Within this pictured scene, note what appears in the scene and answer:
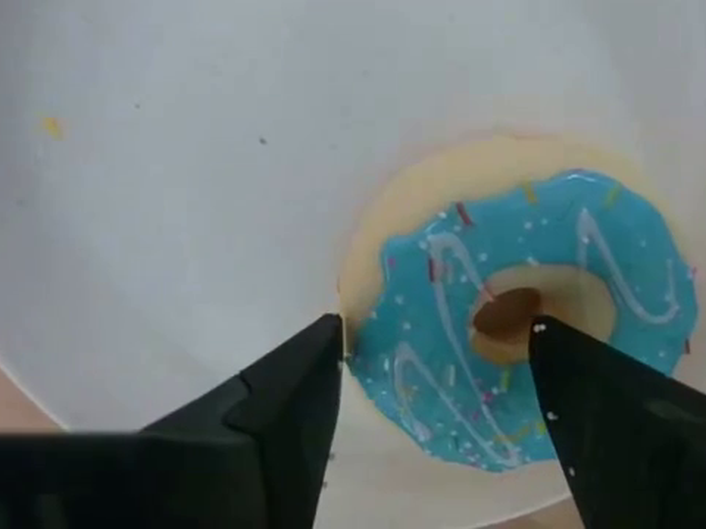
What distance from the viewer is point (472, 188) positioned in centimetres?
9.4

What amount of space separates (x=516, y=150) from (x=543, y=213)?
21mm

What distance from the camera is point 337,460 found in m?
0.136

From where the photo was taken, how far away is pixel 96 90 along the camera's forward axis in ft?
0.371

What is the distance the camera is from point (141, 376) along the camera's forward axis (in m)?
0.127

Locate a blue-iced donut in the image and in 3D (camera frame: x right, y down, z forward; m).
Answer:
(525,331), at (0.039, 0.015, 0.105)

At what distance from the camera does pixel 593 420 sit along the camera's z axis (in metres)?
0.075

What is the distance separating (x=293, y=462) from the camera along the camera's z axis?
7.1cm

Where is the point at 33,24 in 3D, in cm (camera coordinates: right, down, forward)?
(-6.6, -5.0, 10.5)

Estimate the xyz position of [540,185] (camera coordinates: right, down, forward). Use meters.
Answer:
(0.036, -0.015, 0.089)

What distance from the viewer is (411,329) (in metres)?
0.099

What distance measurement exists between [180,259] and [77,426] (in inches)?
1.90

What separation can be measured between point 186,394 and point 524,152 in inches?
4.14

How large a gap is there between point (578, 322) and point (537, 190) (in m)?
0.032

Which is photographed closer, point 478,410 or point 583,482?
point 583,482

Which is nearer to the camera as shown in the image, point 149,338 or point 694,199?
point 694,199

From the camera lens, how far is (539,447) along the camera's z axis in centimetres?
11.0

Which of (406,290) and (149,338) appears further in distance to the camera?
(149,338)
